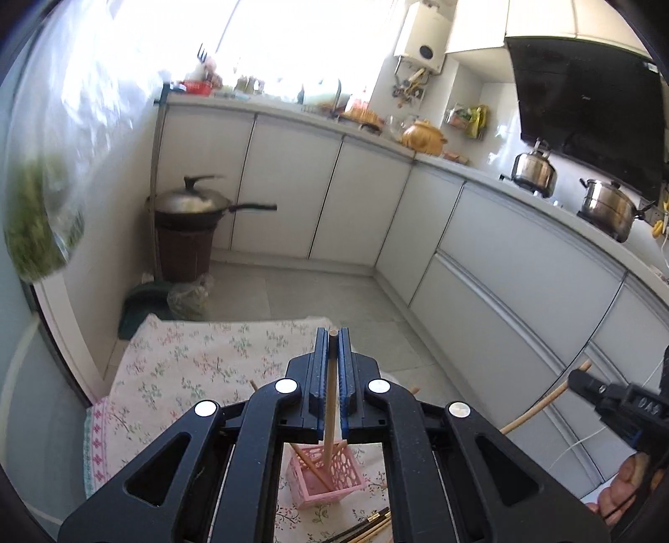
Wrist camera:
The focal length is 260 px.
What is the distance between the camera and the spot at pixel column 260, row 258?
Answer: about 4 ft
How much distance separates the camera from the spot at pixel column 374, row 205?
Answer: about 4 ft
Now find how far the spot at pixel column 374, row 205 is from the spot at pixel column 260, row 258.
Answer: about 2 ft
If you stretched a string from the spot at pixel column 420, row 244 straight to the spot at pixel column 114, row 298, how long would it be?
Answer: about 4 ft
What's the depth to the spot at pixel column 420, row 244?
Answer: about 4 ft
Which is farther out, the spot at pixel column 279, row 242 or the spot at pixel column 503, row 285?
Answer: the spot at pixel column 279, row 242
